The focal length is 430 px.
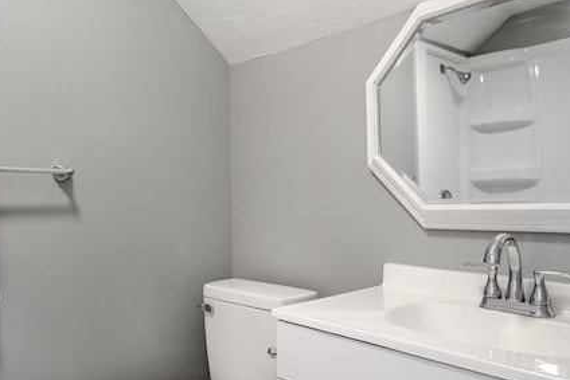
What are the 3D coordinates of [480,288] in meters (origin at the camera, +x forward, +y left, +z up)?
(1.17, -0.53, -0.27)

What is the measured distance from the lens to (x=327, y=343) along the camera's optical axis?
38.4 inches

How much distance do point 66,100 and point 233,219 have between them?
0.81m

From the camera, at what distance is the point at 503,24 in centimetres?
120

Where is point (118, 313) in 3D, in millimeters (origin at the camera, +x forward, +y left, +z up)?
(1487, 595, -443)

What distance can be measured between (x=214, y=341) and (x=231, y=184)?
2.23 ft

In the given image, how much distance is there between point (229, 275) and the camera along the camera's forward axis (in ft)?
6.14

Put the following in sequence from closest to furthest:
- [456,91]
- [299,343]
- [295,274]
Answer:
[299,343]
[456,91]
[295,274]

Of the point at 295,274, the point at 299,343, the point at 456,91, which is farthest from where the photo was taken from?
the point at 295,274

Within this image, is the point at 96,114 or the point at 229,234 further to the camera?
the point at 229,234

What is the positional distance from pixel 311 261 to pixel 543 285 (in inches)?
30.0

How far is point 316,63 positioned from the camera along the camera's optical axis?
1598mm

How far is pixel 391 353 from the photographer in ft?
2.81

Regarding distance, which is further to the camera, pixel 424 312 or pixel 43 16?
pixel 43 16

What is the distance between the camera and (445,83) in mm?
1303

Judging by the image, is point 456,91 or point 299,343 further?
point 456,91

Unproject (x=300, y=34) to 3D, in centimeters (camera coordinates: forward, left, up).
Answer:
(161, -5, 57)

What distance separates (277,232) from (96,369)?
32.0 inches

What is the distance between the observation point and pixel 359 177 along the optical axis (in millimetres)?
1451

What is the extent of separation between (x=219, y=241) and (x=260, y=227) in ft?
0.67

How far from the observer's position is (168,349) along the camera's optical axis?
1.62 meters

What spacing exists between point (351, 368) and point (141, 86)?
124cm

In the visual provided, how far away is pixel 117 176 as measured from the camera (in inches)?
59.9
